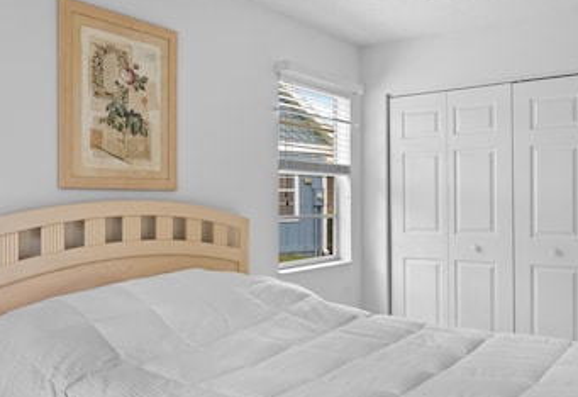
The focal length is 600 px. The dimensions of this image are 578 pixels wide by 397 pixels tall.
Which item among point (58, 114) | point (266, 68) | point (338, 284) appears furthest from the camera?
point (338, 284)

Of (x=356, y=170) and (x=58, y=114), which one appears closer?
(x=58, y=114)

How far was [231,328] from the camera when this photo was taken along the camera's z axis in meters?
2.45

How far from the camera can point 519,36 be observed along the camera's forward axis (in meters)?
3.96

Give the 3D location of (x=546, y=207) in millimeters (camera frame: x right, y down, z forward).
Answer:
(1740, 62, 3888)

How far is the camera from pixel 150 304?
241 centimetres

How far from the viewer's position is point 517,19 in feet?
13.0

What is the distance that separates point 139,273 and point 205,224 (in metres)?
0.54

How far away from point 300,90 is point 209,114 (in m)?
0.98

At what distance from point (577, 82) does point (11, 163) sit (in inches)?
131

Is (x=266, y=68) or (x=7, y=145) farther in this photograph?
(x=266, y=68)

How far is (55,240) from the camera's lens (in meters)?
2.58

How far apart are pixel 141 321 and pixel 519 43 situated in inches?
123

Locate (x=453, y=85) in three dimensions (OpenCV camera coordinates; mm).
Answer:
(1224, -838, 4293)

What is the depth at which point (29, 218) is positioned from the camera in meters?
2.48

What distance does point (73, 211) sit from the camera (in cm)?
265

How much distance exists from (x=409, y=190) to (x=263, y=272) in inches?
56.7

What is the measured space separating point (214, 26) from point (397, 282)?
95.6 inches

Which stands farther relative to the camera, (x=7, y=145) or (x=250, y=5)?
(x=250, y=5)

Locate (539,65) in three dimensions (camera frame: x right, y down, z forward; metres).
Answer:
(1.71, -0.91, 3.88)

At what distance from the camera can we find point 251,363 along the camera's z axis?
2087 mm

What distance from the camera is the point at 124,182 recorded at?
115 inches

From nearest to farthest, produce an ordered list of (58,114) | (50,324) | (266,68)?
1. (50,324)
2. (58,114)
3. (266,68)
